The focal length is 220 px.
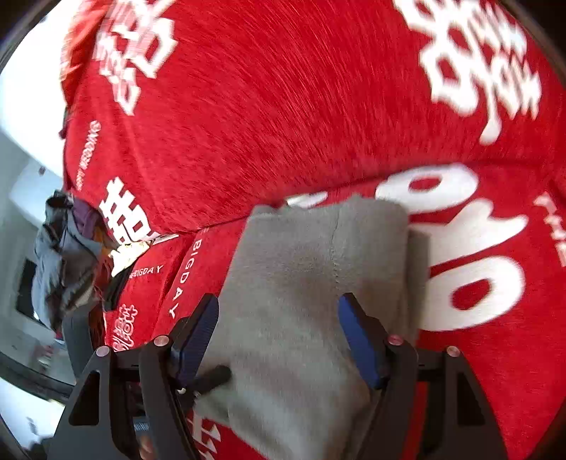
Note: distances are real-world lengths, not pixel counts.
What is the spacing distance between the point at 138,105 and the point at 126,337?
585 mm

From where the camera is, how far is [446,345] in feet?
0.398

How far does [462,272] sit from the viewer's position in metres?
0.144

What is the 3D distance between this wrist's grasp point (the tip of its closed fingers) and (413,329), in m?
0.120

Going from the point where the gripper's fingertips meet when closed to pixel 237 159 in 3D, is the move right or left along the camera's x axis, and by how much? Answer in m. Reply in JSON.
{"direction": "left", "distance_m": 0.055}

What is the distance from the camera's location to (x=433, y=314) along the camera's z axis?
144mm

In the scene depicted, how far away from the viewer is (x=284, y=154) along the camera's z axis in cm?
24.6

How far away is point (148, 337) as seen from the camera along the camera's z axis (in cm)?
42.9

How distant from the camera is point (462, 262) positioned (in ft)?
0.485

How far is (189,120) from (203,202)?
0.154 meters

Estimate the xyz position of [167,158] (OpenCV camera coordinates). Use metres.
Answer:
(-0.185, -0.140, 0.315)

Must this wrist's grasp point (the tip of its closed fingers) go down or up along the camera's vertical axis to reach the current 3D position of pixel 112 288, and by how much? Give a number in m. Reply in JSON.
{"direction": "down", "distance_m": 0.144}

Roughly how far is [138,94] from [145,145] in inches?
4.03

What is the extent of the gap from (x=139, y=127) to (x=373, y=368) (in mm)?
450

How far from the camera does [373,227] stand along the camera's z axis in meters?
0.185

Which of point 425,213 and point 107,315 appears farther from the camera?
point 107,315

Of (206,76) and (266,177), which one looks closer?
(206,76)

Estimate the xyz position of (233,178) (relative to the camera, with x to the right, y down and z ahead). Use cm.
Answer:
(-6.4, -9.1, 30.4)

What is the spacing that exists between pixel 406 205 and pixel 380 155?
0.063 metres

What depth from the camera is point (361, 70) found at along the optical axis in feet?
0.463

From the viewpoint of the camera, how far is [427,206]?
7.75 inches

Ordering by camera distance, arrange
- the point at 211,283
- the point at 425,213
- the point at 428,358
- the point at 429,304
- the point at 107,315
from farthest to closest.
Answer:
the point at 107,315, the point at 211,283, the point at 425,213, the point at 429,304, the point at 428,358

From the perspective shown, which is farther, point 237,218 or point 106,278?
point 106,278

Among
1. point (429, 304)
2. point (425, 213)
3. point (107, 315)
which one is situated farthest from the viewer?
point (107, 315)

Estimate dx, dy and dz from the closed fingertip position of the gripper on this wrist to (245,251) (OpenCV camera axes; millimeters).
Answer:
(-41, -23, 146)

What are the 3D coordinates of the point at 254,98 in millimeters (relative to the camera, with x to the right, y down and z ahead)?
(-25, -156, 201)

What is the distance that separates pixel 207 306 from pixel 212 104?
0.239 meters
